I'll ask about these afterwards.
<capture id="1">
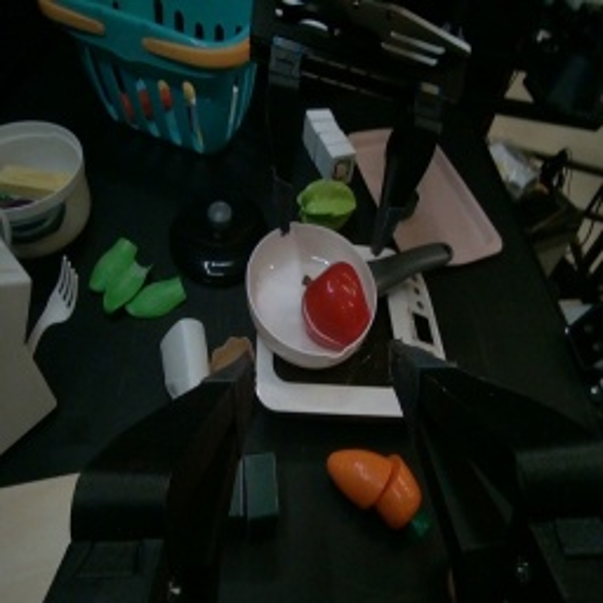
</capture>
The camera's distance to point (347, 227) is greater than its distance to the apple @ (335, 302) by 16 centimetres.
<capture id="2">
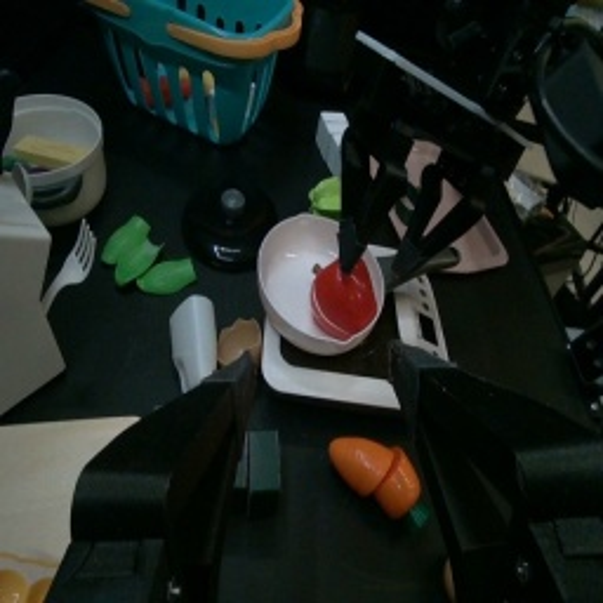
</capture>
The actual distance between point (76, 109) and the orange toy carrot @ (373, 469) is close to 41 centimetres.
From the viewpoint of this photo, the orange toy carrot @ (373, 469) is 27 centimetres away.
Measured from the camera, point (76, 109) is 40 centimetres away.
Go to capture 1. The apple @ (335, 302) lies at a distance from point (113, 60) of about 35 centimetres.
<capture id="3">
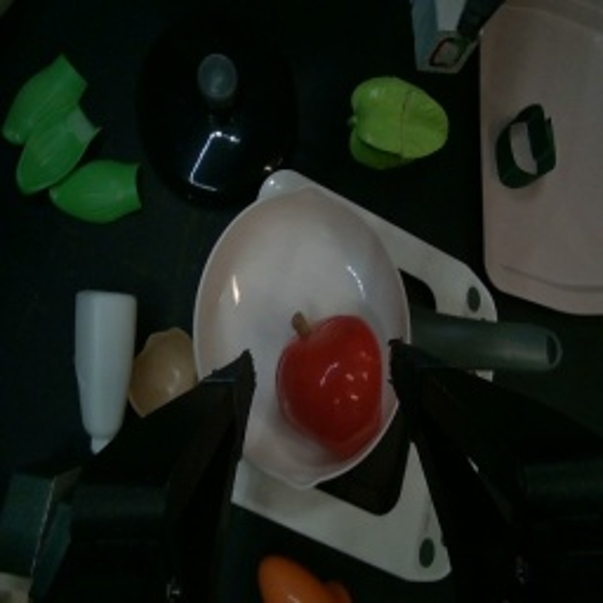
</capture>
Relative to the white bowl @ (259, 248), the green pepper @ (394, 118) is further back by 6 centimetres.
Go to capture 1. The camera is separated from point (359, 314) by 30 centimetres.
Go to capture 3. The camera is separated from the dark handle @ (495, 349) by 21 centimetres.
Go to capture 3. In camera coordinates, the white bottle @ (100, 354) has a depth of 19 centimetres.
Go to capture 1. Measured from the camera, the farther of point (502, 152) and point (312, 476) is point (502, 152).
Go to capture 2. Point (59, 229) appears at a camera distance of 37 centimetres.
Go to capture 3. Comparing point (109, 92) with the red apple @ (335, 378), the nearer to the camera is the red apple @ (335, 378).
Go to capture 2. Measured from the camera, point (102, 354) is 31 centimetres away.
